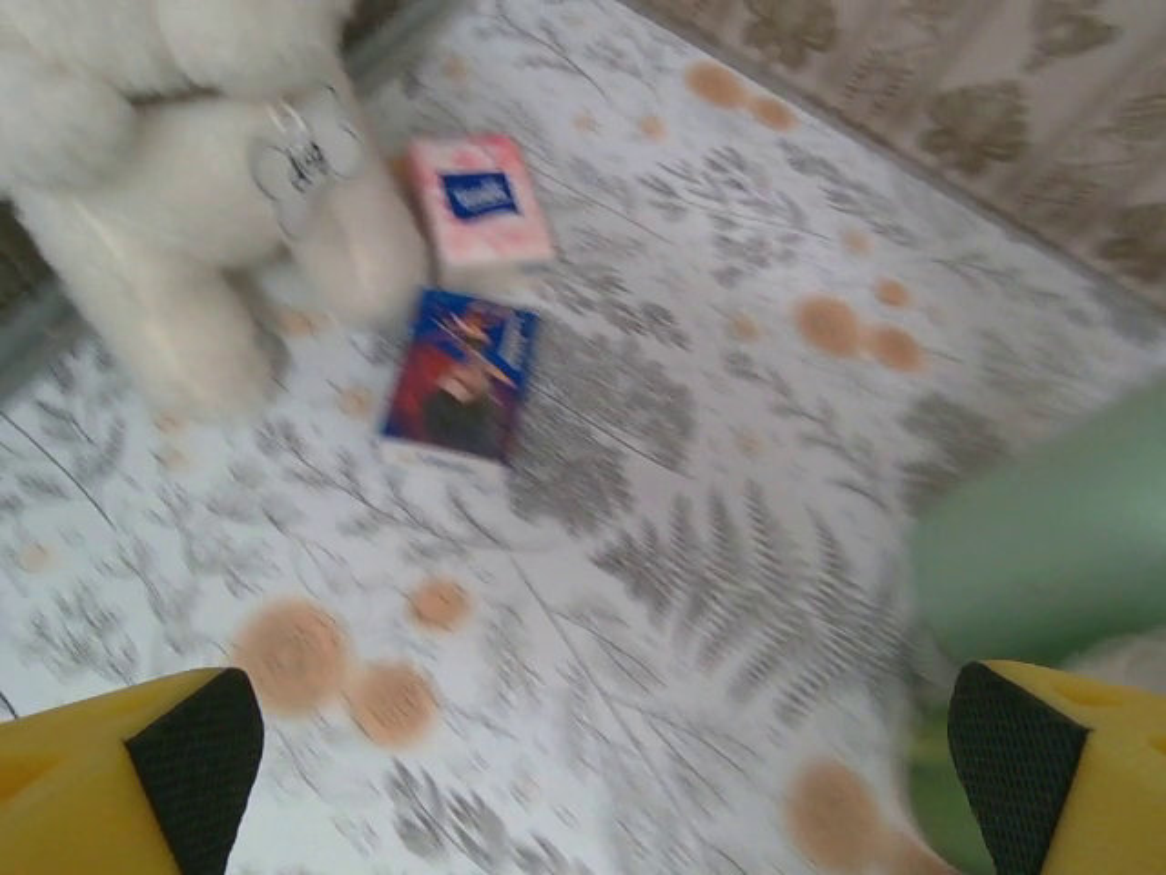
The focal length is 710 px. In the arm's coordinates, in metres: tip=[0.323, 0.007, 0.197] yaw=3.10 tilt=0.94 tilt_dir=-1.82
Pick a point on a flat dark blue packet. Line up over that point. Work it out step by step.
Flat dark blue packet: at (465, 374)
Going straight down, the gripper lands at: (463, 759)
Offset right in the picture ≈ -0.012 m
Offset up in the picture ≈ 0.141 m
Picture right, in the arm's axes = (cos(yaw), sin(yaw)) = (cos(3.10), sin(3.10)) = (-0.999, 0.042)
Picture up, in the arm's axes = (-sin(yaw), cos(yaw)) = (-0.042, -0.999)
Move = offset right × picture right + offset up × picture up = -0.012 × (-0.999, 0.042) + 0.141 × (-0.042, -0.999) = (0.006, -0.141) m
Goal = tip + move = (0.323, 0.007) + (0.006, -0.141) = (0.329, -0.134) m
Distance to move = √(0.006² + (-0.141)²) = 0.141 m
Lined up before moving (within 0.02 m)? 0.141 ≥ 0.02, so no
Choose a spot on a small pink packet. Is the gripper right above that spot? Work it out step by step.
Small pink packet: at (478, 199)
Going straight down, the gripper lands at: (463, 759)
Offset right in the picture ≈ -0.013 m (measured in the arm's xy plane; from this camera angle, the point appears right of the landing spot)
Offset up in the picture ≈ 0.235 m
Picture right, in the arm's axes = (cos(yaw), sin(yaw)) = (cos(3.10), sin(3.10)) = (-0.999, 0.042)
Picture up, in the arm's axes = (-sin(yaw), cos(yaw)) = (-0.042, -0.999)
Move = offset right × picture right + offset up × picture up = -0.013 × (-0.999, 0.042) + 0.235 × (-0.042, -0.999) = (0.003, -0.235) m
Goal = tip + move = (0.323, 0.007) + (0.003, -0.235) = (0.326, -0.228) m
Distance to move = √(0.003² + (-0.235)²) = 0.235 m
Lined up (within 0.02 m)? 0.235 ≥ 0.02, so no
